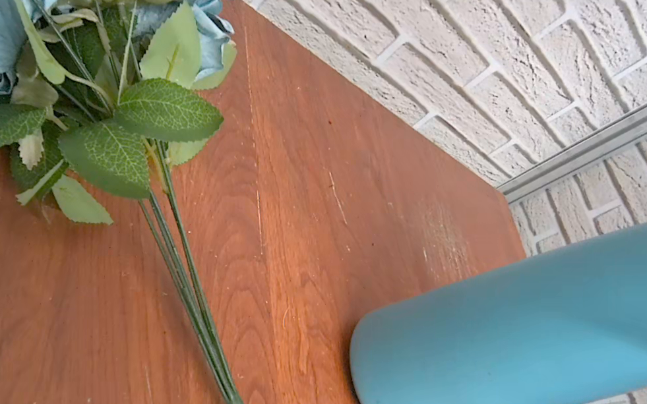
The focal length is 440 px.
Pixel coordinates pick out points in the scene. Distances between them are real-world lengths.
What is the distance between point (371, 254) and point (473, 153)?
0.43 metres

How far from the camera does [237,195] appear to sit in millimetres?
330

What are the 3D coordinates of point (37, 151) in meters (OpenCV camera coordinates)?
(-0.129, -0.021, 0.192)

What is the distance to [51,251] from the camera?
8.27 inches

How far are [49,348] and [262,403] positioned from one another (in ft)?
0.42

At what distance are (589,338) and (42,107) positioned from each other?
0.29 meters

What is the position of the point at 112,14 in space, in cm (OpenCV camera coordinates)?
(-10.5, -8.4, 22.1)

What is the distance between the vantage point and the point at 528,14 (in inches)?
23.50

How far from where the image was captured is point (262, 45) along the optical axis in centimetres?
45.5

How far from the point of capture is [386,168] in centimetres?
54.2

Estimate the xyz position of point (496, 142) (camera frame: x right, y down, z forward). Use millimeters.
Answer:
(277, -84, 784)

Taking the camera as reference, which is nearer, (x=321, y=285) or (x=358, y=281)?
(x=321, y=285)

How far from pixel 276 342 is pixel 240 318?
32 mm

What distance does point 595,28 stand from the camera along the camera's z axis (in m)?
0.64

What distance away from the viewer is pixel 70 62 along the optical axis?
0.21 metres

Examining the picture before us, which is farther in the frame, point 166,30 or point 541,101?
point 541,101

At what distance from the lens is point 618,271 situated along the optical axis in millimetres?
246

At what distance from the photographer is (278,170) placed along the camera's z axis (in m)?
0.38

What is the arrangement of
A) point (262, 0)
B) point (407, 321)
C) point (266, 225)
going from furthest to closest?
point (262, 0)
point (266, 225)
point (407, 321)

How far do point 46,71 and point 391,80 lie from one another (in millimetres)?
500

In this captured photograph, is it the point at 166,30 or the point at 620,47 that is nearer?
the point at 166,30

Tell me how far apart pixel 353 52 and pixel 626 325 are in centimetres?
43.1

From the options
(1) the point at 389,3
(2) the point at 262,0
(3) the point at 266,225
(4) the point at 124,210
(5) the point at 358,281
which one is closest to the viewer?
(4) the point at 124,210
